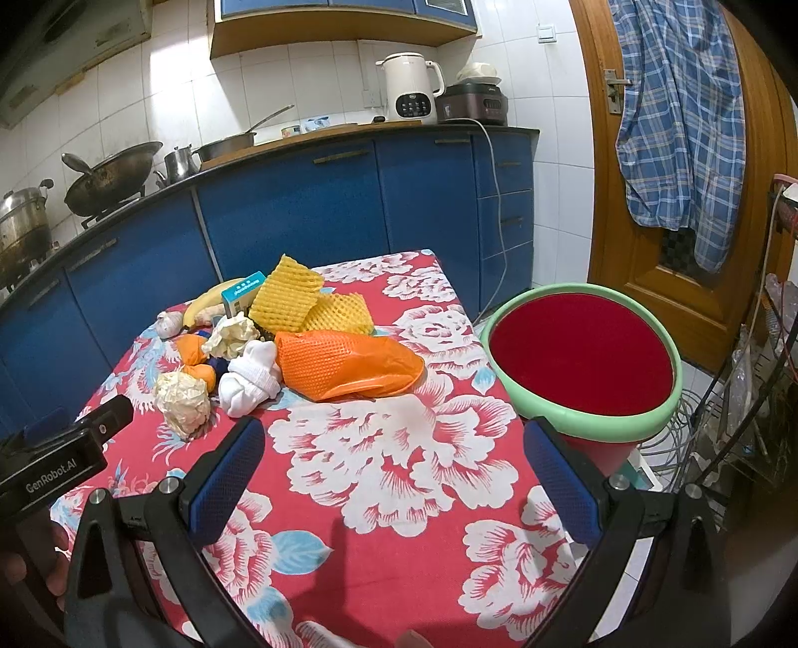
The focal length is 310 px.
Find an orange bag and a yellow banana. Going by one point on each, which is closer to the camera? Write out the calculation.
Orange bag: pixel (325, 365), depth ≈ 24.0 cm
Yellow banana: pixel (209, 298), depth ≈ 43.3 cm
Depths: 24.0 < 43.3
Closer to the camera: orange bag
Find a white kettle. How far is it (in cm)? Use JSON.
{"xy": [411, 97], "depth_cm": 79.5}
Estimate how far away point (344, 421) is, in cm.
22.7
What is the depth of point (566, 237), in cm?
114.7
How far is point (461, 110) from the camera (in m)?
1.01
